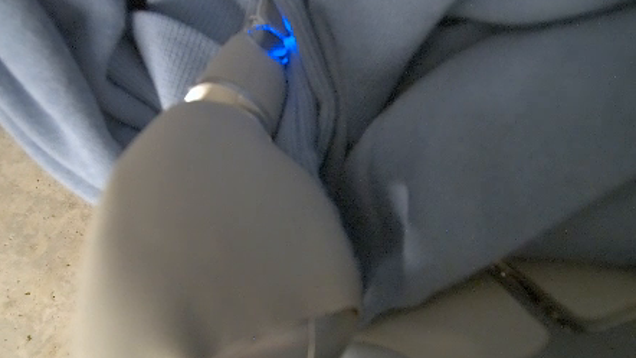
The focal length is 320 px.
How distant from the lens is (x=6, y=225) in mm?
624

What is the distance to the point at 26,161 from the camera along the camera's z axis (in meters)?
0.622

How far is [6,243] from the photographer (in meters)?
0.629

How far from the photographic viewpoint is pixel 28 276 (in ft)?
2.151
